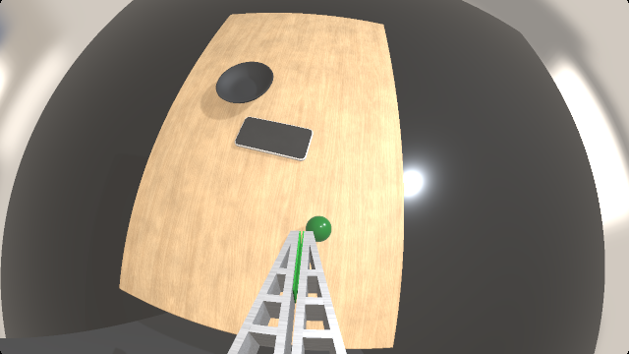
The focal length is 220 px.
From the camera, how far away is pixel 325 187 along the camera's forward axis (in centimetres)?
43.6

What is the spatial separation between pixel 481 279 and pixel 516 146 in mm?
1333

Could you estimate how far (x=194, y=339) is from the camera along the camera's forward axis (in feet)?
1.334

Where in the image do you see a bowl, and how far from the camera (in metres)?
(244, 82), 0.528 metres

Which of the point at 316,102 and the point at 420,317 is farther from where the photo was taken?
the point at 420,317

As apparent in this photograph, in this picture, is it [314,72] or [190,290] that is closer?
[190,290]

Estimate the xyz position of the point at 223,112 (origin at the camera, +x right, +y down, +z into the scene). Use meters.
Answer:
(-0.220, -0.156, 0.495)

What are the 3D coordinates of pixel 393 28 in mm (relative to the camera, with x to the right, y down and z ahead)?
(872, -1640, 1979)

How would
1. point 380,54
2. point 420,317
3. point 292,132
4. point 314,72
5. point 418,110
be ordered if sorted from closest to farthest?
point 292,132, point 314,72, point 380,54, point 420,317, point 418,110

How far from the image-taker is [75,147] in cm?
131.7

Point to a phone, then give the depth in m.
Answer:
(274, 138), 0.463 m

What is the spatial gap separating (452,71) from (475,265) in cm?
179.2

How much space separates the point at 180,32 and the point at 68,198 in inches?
83.65

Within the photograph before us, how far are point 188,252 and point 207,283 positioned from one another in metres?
0.074

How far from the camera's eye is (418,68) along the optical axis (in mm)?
1728

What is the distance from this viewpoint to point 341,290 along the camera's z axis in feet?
1.198

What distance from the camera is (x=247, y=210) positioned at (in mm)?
412

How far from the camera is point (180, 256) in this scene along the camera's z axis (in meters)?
0.370

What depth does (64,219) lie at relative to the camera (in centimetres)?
105.6

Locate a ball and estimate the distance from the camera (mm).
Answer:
[319,227], 361 mm
